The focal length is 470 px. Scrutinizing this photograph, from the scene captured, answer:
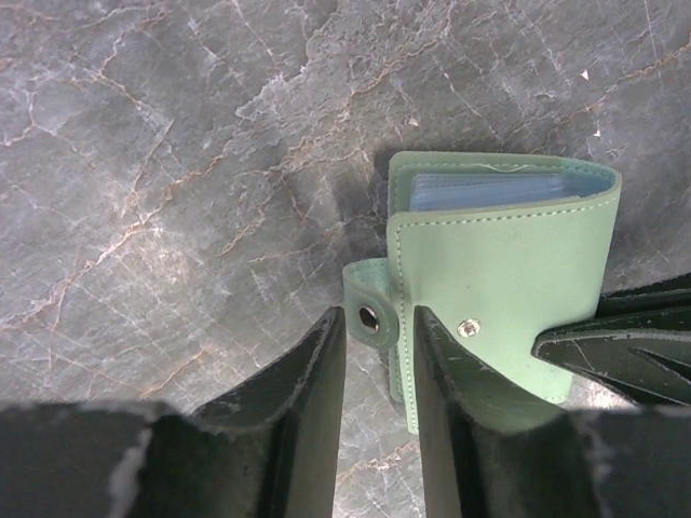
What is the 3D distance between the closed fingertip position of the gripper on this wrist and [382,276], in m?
0.026

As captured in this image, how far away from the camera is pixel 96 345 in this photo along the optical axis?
0.564 ft

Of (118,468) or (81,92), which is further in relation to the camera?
(81,92)

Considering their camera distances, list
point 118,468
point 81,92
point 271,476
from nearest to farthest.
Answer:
point 118,468 < point 271,476 < point 81,92

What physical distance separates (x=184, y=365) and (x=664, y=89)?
0.724 feet

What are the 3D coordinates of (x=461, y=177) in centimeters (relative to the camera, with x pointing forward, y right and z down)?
(15.4, 3.9, -2.7)

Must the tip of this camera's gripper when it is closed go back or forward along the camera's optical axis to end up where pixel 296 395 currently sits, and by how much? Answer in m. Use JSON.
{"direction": "back", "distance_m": 0.067}

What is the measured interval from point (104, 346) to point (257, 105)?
0.331 feet

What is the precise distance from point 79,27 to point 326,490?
148 mm

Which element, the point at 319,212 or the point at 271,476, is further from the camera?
the point at 319,212

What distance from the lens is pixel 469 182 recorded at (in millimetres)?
151

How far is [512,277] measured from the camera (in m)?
0.152

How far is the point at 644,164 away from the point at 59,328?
236mm

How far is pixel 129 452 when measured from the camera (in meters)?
0.033

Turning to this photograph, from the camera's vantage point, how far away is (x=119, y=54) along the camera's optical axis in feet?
0.489

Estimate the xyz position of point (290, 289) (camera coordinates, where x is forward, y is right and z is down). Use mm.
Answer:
(178, -20, 12)

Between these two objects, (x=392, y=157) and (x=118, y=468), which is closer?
(x=118, y=468)

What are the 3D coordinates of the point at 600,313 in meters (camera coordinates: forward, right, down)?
(0.166, 0.095, 0.020)

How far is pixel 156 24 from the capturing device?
0.487ft

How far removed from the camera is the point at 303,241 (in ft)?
0.570

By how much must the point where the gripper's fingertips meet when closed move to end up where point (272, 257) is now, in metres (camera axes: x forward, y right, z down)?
(0.025, -0.037, -0.020)

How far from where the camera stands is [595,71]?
0.573 ft

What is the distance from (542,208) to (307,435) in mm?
100

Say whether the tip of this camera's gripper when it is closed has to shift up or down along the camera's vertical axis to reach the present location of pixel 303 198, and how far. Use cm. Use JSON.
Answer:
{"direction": "up", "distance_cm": 4.1}

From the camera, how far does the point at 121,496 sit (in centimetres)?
3.1

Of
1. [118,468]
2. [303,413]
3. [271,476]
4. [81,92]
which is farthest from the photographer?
[81,92]

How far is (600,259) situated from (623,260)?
0.062 meters
